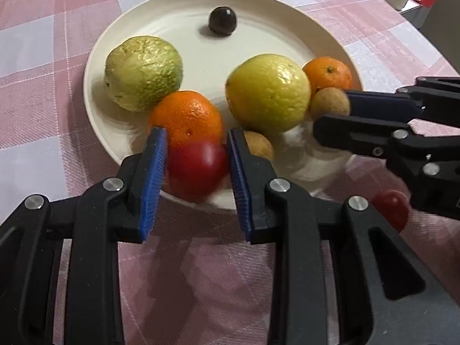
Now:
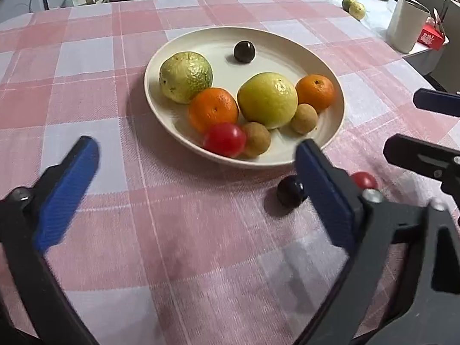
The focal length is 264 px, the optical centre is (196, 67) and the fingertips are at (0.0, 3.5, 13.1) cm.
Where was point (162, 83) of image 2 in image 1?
[106, 87]
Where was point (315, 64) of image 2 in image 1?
[316, 33]
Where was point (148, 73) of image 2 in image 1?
[90, 67]
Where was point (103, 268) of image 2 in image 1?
out of view
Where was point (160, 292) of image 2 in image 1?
out of view
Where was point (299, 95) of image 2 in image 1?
[310, 88]
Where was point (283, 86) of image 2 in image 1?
[292, 74]
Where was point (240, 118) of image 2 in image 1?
[230, 127]
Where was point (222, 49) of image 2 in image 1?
[192, 18]
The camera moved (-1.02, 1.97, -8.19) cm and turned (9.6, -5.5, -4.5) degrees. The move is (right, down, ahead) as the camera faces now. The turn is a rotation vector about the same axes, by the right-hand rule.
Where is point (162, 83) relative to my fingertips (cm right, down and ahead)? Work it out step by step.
Match in image 1: (106, 87)
Lens distortion: small
Without the rotation = (106, 87) rotated by (-9.6, 5.5, 4.5) degrees = (129, 125)
Shift in y = 125 - 83 = 42 px
Pixels from centre = 125 - 67 = 58 px
Depth = (focal length * move down - pixels from centre * move ahead) / shift = (264 * 1.97 - 58 * (-8.19)) / 42 = (520.08 - (-475.02)) / 42 = 995.1 / 42 = 23.7 cm
Right of the camera = (x - centre x) * depth / focal length = (162 - 196) * 23.7 / 264 = -3.1 cm
Down from the camera = (y - centre y) * depth / focal length = (83 - 67) * 23.7 / 264 = 1.4 cm
Offset = (right, down, depth) - fingertips = (-3.1, 1.4, 23.7) - (0.0, 3.5, 13.1) = (-3.1, -2.1, 10.6) cm
If I closed now, would that point be between the fingertips? no
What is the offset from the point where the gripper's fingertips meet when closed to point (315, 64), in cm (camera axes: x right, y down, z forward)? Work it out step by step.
Match in image 1: (316, 33)
Lens distortion: noticeable, but triangulation still works here
Without the rotation = (316, 33) rotated by (-9.6, 5.5, 4.5) degrees = (348, 88)
Shift in x = 348 - 315 = 33 px
Pixels from centre = 348 - 196 = 152 px
Depth = (focal length * move right - pixels from centre * move ahead) / shift = (264 * (-1.02) - 152 * (-8.19)) / 33 = (-269.28 - (-1244.88)) / 33 = 975.6 / 33 = 29.6 cm
Right of the camera ≈ 14.4 cm
Down from the camera ≈ -0.4 cm
Offset = (right, down, depth) - fingertips = (14.4, -0.4, 29.6) - (0.0, 3.5, 13.1) = (14.4, -3.9, 16.5) cm
If I closed now, would that point be between the fingertips? no
